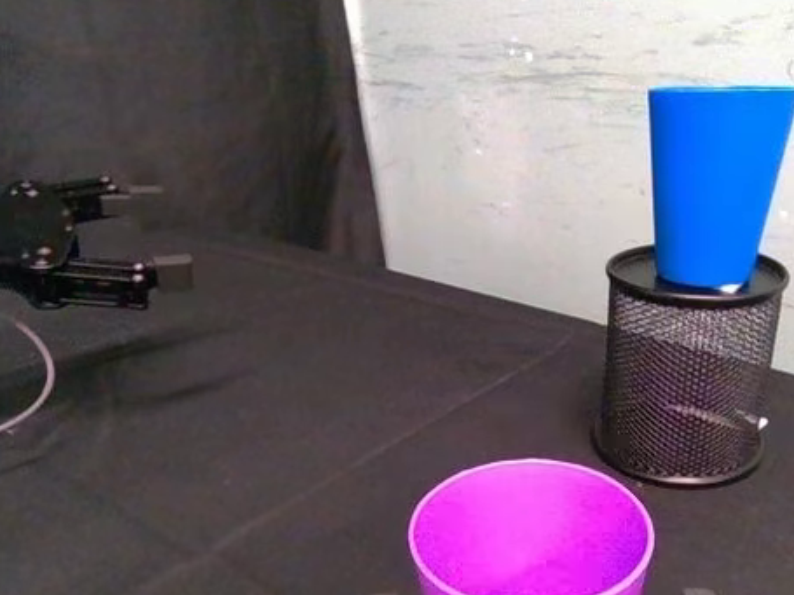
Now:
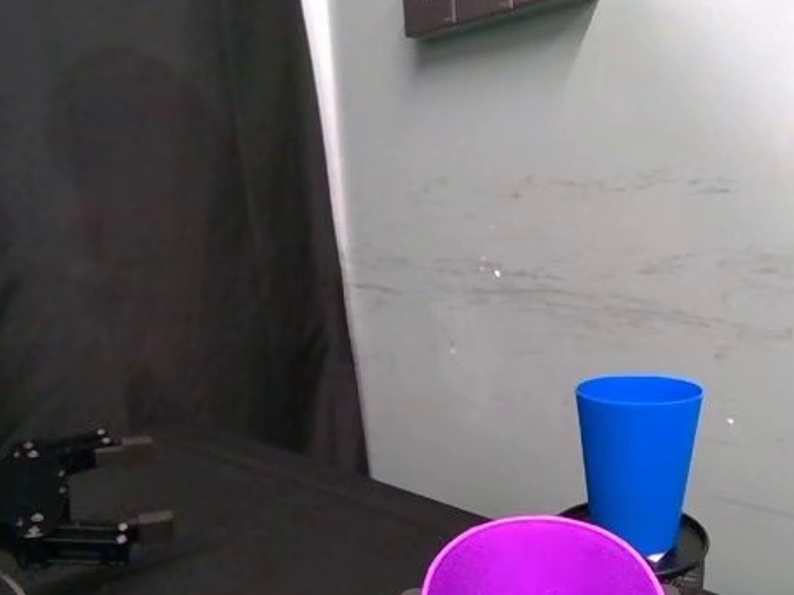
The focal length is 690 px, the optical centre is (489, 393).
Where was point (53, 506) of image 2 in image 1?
[60, 242]
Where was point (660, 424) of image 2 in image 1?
[751, 121]
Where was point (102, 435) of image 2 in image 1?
[106, 182]
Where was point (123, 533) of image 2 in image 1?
[139, 272]
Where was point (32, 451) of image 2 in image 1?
[31, 190]
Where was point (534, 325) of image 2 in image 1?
[570, 115]
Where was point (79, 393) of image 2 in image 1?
hidden
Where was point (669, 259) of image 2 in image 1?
[729, 24]
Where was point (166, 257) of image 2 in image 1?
[162, 34]
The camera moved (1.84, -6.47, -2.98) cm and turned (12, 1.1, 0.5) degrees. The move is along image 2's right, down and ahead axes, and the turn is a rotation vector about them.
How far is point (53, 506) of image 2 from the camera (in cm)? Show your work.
In image 1: (60, 242)
Lens distortion: small
Corrected for the turn = (60, 242) rotated by (-12, -1.1, -0.5) degrees = (51, 392)
Disparity in y = 392 - 506 = -114 px
Pixels from centre = 392 - 393 = -1 px
Depth = (focal length * move down - pixels from centre * move ahead) / disparity = (690 * (-6.47) - (-1) * (-2.98)) / (-114) = (-4464.3 - 2.98) / (-114) = -4467.28 / (-114) = 39.2 cm
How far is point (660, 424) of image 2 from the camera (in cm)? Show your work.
In image 1: (751, 121)
Lens distortion: small
Corrected for the turn = (751, 121) rotated by (-12, -1.1, -0.5) degrees = (720, 277)
Disparity in y = 277 - 424 = -147 px
Pixels from centre = 277 - 393 = -116 px
Depth = (focal length * move down - pixels from centre * move ahead) / disparity = (690 * (-6.47) - (-116) * (-2.98)) / (-147) = (-4464.3 - 345.68) / (-147) = -4809.98 / (-147) = 32.7 cm
